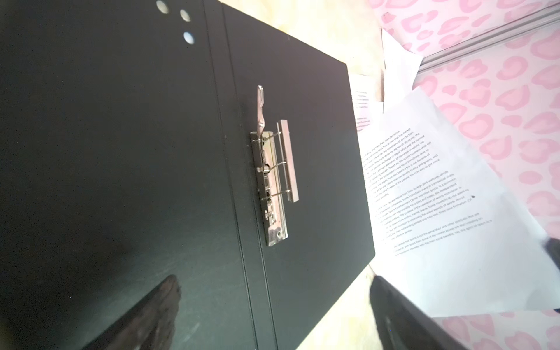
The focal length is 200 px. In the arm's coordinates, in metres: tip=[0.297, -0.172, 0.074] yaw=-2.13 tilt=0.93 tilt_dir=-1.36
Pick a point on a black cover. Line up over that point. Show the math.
Black cover: pixel (120, 151)
Going straight down, the gripper lands at: (206, 260)
Gap right in the picture ≈ -0.055 m
Gap up in the picture ≈ 0.065 m
Picture right, in the arm's axes = (cos(yaw), sin(yaw)) = (cos(-2.13), sin(-2.13)) = (-0.531, -0.848)
Picture up, in the arm's axes = (-sin(yaw), cos(yaw)) = (0.848, -0.531)
Move = gap right · picture right + gap up · picture up = -0.055 · (-0.531, -0.848) + 0.065 · (0.848, -0.531) = (0.084, 0.012) m
New position = tip + move = (0.297, -0.172) + (0.084, 0.012) = (0.381, -0.160) m
Distance to move = √(0.084² + 0.012²) = 0.085 m
Lined up already (within 0.02 m)? 0.085 ≥ 0.02, so no
